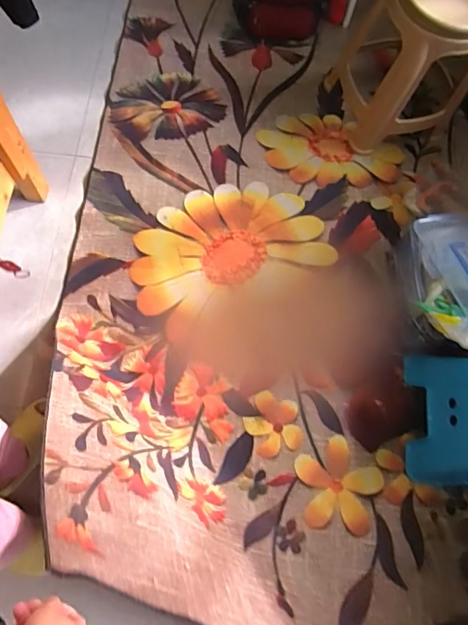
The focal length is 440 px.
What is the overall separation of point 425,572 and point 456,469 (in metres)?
0.276

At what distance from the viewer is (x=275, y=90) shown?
1464 mm

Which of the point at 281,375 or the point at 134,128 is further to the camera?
the point at 134,128

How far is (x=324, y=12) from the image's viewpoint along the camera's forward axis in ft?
4.734

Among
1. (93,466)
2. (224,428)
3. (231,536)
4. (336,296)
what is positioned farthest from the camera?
(336,296)

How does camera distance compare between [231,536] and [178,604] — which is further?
[231,536]

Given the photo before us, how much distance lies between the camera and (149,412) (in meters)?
1.160

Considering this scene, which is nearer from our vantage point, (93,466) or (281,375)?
(93,466)

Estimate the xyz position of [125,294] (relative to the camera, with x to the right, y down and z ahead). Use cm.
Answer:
(-31.8, -5.6, 125.6)

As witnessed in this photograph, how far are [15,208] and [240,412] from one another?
0.911 m

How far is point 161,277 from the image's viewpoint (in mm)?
1280

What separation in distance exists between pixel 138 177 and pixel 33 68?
1.963ft

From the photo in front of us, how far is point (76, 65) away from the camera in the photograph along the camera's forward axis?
143.5 centimetres

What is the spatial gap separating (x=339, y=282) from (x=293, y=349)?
0.829 ft

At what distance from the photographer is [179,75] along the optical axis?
57.13 inches

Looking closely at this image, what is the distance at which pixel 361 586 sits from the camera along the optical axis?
45.16 inches

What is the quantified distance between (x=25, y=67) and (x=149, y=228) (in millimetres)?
779

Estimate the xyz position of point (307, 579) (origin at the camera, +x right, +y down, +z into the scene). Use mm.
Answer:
(169, 618, 1133)

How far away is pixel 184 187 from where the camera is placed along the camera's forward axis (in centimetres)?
134.9

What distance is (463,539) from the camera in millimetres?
1203

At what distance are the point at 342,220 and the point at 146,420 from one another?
83.1cm

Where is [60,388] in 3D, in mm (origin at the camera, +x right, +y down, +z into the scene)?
(-379, 160, 959)

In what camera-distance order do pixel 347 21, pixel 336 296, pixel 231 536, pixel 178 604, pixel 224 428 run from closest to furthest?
pixel 178 604, pixel 231 536, pixel 224 428, pixel 336 296, pixel 347 21
